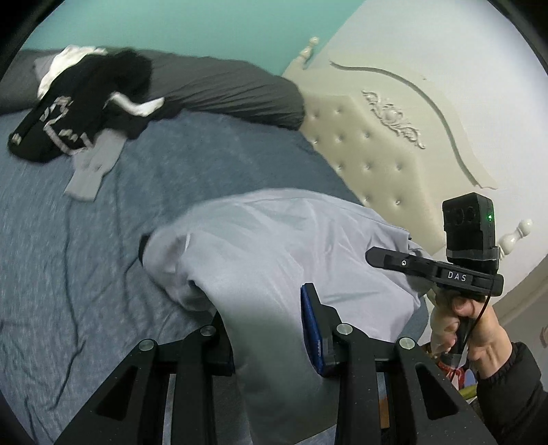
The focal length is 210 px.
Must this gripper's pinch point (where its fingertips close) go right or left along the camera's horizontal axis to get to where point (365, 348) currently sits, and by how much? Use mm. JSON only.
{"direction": "right", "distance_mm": 32}

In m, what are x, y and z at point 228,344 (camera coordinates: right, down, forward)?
(-0.019, 0.044, 0.075)

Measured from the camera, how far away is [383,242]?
7.33 inches

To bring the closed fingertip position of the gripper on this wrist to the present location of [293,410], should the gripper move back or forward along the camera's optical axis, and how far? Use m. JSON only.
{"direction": "back", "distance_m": 0.056}

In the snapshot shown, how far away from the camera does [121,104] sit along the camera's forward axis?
1.393 feet

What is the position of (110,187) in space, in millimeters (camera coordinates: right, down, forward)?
(-360, -103, 344)

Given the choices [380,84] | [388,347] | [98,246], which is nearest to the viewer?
[388,347]

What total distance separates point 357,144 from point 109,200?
89.9 cm

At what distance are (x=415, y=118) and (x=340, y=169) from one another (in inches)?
16.41

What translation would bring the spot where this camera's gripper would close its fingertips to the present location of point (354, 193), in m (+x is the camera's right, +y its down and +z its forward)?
(0.335, -0.214, 0.727)

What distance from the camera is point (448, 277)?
141 mm

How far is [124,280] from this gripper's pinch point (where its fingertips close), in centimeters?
28.8

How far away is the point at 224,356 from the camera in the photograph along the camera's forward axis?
6.8cm

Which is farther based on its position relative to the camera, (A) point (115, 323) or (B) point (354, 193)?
(B) point (354, 193)

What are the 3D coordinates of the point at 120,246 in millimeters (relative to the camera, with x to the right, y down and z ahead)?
(-276, 20, 298)

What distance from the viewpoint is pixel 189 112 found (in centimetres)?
67.5

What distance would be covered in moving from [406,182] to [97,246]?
36.67 inches

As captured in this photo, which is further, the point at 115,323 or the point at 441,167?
the point at 441,167

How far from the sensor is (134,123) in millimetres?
464

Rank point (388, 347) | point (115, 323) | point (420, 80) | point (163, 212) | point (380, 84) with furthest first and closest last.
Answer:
point (380, 84)
point (420, 80)
point (163, 212)
point (115, 323)
point (388, 347)

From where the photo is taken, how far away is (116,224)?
0.314m

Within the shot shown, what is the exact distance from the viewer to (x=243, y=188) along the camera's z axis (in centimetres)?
57.1

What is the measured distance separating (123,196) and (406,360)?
0.491 metres

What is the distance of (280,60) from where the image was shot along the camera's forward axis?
933mm

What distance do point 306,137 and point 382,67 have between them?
1.786 feet

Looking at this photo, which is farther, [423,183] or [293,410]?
[423,183]

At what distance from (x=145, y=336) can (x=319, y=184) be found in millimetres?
734
